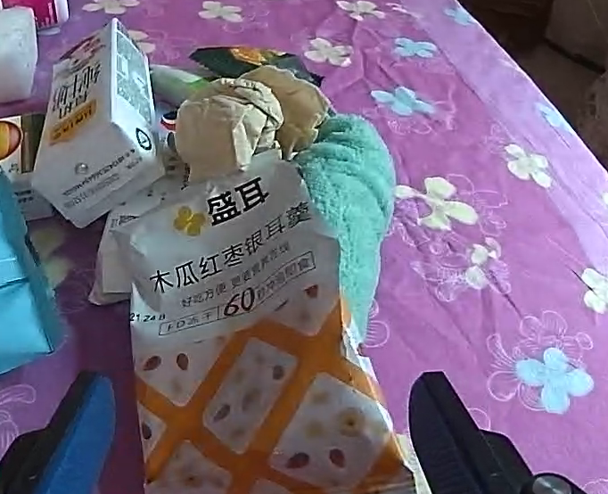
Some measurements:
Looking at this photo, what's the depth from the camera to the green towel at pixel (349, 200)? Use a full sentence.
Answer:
The green towel at pixel (349, 200) sits 215 mm from the camera.
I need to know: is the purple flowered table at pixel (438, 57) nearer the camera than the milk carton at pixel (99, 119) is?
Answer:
No
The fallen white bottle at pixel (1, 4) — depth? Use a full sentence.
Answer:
The z-distance from the camera to the fallen white bottle at pixel (1, 4) is 308 mm.
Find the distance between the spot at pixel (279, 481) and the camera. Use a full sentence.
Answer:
The range from the camera to the spot at pixel (279, 481) is 149 mm.
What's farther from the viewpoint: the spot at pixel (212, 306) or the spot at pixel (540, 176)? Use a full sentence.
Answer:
Comparing how far the spot at pixel (212, 306) and the spot at pixel (540, 176) are from the camera, the farther is the spot at pixel (540, 176).
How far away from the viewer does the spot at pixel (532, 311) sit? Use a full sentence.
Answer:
The distance between the lens and the spot at pixel (532, 311) is 265 mm.
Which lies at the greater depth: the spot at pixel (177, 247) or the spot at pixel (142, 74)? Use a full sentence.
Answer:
In terms of distance to the camera, between the spot at pixel (177, 247) and the spot at pixel (142, 74) the larger belongs to the spot at pixel (142, 74).
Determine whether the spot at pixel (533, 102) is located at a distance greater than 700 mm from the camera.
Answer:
No
